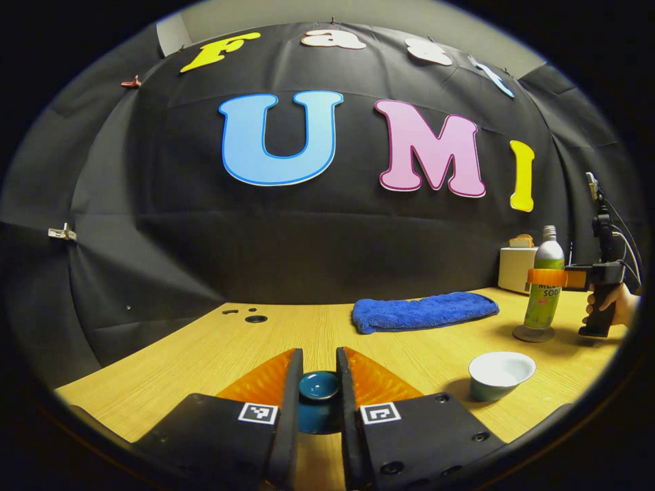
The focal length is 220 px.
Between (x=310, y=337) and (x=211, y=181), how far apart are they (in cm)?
47.8

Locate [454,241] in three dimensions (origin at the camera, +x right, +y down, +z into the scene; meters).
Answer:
(0.388, -0.015, 0.589)

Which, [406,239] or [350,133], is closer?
[350,133]

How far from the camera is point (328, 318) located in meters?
0.501

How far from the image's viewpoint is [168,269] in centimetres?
49.0

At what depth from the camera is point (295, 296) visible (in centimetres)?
58.8

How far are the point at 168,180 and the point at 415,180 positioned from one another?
2.204 feet

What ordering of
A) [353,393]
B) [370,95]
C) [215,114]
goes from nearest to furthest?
1. [353,393]
2. [215,114]
3. [370,95]

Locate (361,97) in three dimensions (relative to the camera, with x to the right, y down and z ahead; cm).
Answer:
(10.3, -47.7, 47.8)

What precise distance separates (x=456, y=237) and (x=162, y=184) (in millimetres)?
873

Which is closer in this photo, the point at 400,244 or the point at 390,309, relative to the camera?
the point at 390,309

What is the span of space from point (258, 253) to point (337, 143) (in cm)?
37.9

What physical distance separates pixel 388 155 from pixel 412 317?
45.3 cm

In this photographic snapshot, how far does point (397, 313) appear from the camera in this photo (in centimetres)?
44.9

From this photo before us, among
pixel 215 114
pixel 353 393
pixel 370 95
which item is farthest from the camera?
pixel 370 95

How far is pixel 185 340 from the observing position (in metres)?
0.305

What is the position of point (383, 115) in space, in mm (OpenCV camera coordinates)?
(160, -410, 492)

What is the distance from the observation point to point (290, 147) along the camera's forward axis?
484mm

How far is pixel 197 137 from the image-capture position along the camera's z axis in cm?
44.3

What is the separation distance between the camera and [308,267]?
0.568 metres

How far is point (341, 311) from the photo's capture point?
54.9cm

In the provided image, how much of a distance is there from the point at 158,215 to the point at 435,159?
0.796m
